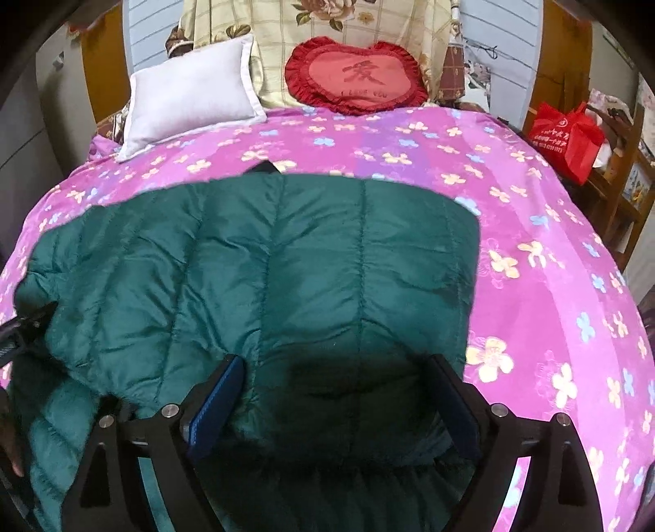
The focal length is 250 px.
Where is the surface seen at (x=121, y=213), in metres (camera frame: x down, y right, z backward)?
(-0.061, -0.164, -0.142)

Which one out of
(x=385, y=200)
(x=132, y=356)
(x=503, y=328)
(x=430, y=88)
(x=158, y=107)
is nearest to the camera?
(x=132, y=356)

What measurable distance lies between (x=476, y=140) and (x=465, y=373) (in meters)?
0.567

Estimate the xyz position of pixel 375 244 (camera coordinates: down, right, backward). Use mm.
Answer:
(-23, 23, -124)

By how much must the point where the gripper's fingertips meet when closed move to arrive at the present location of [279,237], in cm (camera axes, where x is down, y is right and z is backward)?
(-6.4, -2.8, 0.0)

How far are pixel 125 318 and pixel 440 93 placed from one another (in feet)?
2.995

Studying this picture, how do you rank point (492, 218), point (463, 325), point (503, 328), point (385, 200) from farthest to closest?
point (492, 218) → point (503, 328) → point (385, 200) → point (463, 325)

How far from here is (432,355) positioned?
0.327 ft

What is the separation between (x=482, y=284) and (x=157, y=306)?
237mm

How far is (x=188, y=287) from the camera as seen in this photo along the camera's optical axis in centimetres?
11.2

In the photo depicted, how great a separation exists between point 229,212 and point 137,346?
0.092 meters

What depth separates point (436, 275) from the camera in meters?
0.118

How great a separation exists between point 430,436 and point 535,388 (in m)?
0.121

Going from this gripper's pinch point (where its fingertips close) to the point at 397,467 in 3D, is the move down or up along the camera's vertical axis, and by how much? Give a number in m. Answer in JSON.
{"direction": "down", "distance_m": 0.046}

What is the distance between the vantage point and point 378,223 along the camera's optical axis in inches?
5.14

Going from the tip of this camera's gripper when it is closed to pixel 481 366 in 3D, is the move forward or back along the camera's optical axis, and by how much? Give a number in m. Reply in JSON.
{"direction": "forward", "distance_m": 0.020}

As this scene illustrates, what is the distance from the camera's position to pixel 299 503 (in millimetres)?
83

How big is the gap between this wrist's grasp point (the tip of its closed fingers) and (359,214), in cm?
8.0

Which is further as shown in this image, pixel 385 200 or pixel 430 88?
pixel 430 88

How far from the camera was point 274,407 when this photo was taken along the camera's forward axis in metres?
0.092

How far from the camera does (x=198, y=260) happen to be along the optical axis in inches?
4.75

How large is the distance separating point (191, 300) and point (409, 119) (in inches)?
26.10

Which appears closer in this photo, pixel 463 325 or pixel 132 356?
pixel 132 356

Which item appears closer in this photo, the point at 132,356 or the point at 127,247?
the point at 132,356

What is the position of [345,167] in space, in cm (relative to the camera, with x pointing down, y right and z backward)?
(-16.5, 2.1, -31.2)

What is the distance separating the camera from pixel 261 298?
0.113 meters

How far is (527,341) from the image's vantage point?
15.8 centimetres
